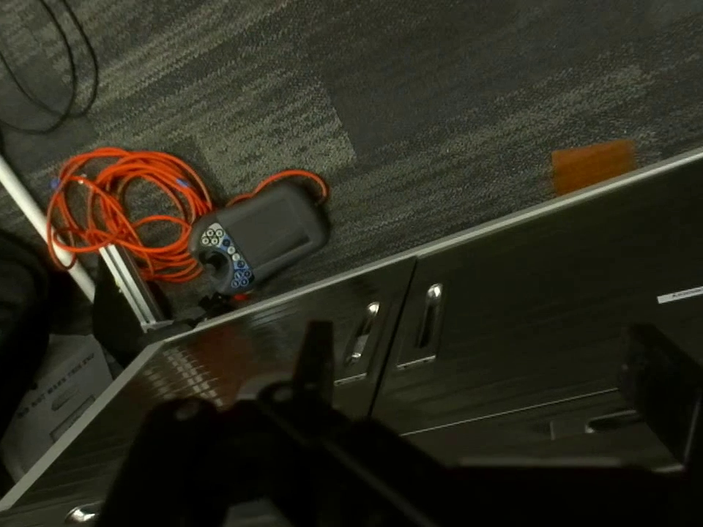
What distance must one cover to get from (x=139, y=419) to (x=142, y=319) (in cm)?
42.1

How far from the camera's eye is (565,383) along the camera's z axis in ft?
1.60

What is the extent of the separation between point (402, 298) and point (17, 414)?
3.266ft

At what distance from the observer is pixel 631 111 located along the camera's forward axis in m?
0.88

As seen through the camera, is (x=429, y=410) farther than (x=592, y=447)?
Yes

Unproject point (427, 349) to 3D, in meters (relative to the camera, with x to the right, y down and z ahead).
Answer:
(0.092, 0.105, 0.649)

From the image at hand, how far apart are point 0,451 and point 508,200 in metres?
1.22

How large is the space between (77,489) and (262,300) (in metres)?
0.55

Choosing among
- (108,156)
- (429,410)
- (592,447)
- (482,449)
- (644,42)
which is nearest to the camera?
(592,447)

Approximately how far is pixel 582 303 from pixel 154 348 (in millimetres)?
890

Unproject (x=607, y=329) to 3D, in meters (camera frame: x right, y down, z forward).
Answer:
(0.258, 0.067, 0.529)

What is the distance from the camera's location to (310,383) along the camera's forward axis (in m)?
0.12

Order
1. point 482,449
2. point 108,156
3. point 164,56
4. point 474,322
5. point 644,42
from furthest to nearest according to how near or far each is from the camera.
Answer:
1. point 108,156
2. point 164,56
3. point 644,42
4. point 474,322
5. point 482,449

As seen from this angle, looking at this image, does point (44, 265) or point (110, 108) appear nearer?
point (110, 108)

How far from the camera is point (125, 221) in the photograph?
1.15 meters

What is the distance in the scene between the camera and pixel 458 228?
104.5cm

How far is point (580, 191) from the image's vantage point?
863 mm

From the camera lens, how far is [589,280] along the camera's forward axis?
623 millimetres

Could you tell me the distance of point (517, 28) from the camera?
2.846 ft

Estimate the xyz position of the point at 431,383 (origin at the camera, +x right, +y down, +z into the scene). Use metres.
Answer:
(0.089, 0.133, 0.587)

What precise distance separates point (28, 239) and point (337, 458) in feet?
4.56

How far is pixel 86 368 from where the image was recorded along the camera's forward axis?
1.44 metres

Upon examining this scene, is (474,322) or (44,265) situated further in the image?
(44,265)
